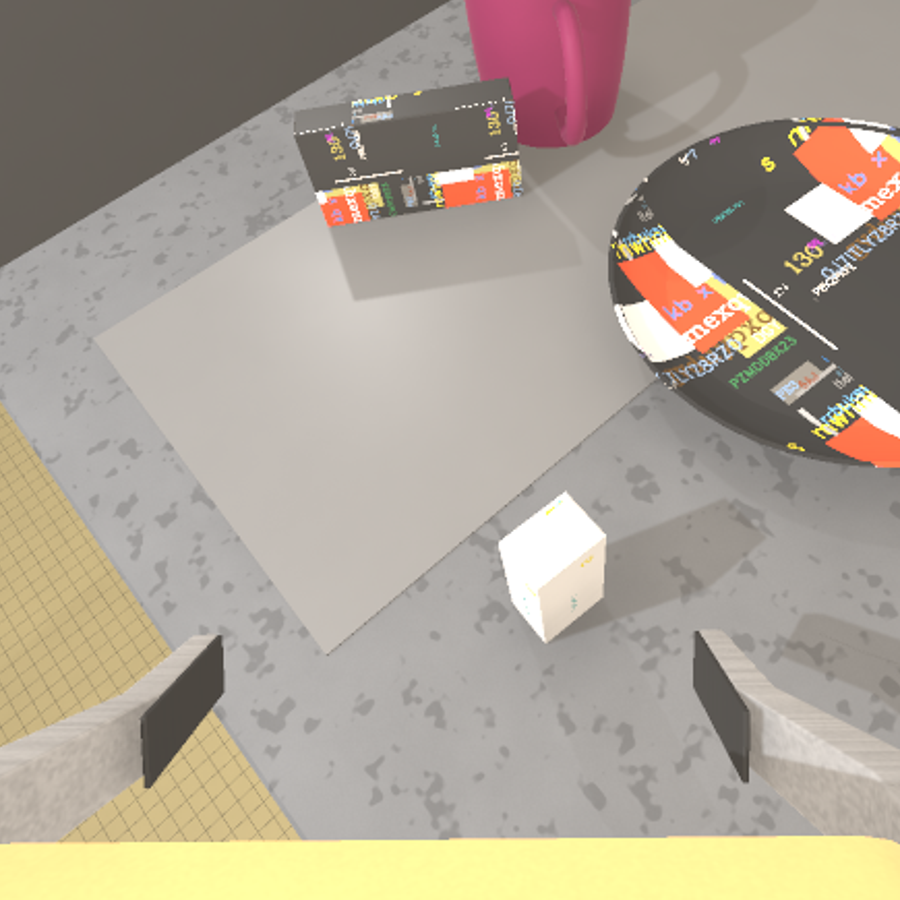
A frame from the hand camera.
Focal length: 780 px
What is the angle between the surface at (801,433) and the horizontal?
28°
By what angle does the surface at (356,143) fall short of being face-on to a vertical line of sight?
90°
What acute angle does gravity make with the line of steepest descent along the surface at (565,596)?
0°
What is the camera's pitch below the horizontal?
59°
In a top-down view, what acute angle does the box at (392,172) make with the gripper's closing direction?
7°
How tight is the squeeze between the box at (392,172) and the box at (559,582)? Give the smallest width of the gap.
8.1 inches
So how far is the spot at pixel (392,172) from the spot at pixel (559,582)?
9.4 inches
